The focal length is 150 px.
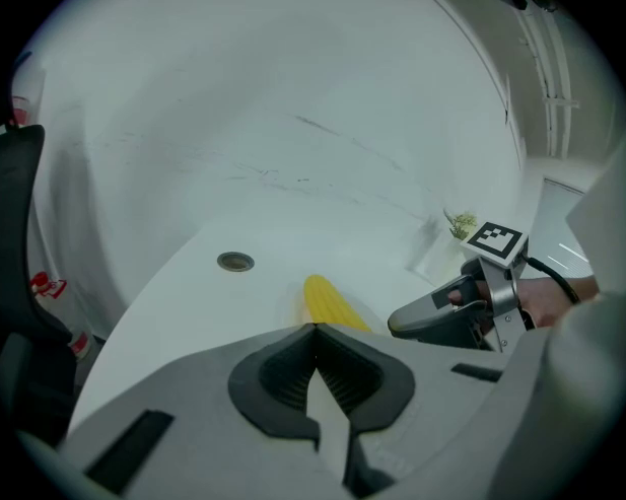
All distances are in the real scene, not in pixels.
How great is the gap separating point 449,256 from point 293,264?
2.491 ft

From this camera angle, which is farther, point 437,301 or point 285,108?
point 285,108

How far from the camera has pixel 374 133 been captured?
34.2cm

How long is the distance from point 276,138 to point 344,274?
358 mm

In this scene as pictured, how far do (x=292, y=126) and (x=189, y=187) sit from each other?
0.276 meters

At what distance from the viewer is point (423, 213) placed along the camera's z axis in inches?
20.33

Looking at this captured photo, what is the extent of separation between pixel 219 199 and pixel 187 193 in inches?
3.22

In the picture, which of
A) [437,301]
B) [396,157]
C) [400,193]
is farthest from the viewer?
[400,193]

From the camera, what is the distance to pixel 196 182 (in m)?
0.282

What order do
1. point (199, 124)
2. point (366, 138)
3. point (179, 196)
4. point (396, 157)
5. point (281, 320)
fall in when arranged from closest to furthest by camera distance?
point (281, 320) → point (199, 124) → point (179, 196) → point (366, 138) → point (396, 157)

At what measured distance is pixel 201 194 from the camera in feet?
0.975

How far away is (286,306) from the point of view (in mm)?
217

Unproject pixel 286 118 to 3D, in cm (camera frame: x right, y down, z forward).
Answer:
(-5.9, -29.8, 27.9)

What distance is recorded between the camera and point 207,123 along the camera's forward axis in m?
0.234

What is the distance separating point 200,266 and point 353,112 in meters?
0.487

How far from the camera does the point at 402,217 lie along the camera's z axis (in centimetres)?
49.2

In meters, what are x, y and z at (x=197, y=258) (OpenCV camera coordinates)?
(-0.209, 0.015, 0.238)

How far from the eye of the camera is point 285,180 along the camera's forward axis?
342mm

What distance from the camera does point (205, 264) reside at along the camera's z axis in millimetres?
234

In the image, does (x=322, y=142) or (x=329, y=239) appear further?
(x=329, y=239)

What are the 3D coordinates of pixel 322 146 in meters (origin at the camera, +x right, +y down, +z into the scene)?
(0.022, -0.251, 0.328)

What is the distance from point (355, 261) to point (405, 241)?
24.7 cm

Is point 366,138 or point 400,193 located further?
point 400,193
